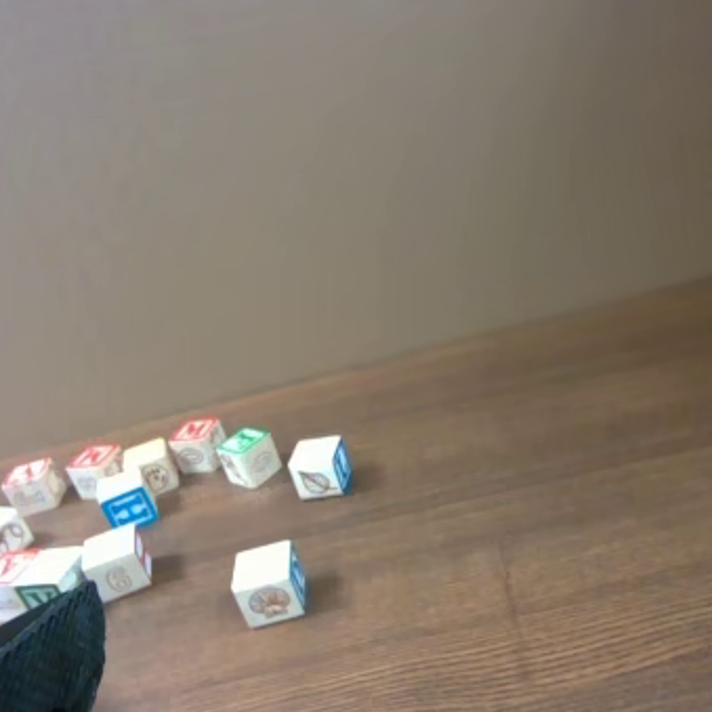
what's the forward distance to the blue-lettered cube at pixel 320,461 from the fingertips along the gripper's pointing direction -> 30.9 cm
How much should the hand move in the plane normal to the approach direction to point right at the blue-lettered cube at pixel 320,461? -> Left: 7.5 cm, then down: 16.4 cm
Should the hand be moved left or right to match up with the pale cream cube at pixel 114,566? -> Left
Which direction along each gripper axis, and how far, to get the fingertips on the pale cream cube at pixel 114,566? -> Left: 18.7 cm, then down: 19.4 cm, then forward: 24.0 cm
